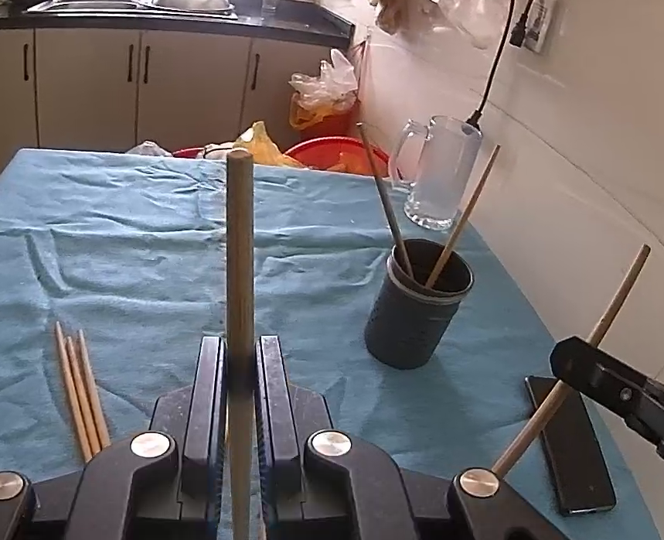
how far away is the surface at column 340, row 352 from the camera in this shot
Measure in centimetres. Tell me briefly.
45.6 cm, roughly.
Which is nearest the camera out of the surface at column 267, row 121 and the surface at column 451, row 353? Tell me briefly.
I'd say the surface at column 451, row 353.
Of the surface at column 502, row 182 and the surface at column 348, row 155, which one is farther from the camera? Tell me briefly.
The surface at column 348, row 155 is further.
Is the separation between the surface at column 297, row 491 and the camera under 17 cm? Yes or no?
yes
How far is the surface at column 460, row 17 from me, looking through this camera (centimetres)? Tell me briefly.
Roughly 76.8 cm.
